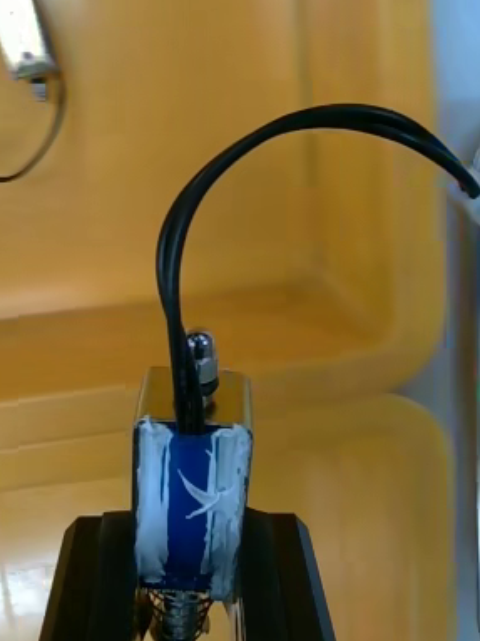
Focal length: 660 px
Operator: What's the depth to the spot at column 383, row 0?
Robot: 0.18 meters
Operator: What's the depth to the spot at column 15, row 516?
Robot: 0.28 meters
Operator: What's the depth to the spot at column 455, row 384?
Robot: 0.30 meters
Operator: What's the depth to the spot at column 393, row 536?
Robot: 0.25 meters
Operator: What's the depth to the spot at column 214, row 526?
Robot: 0.09 meters
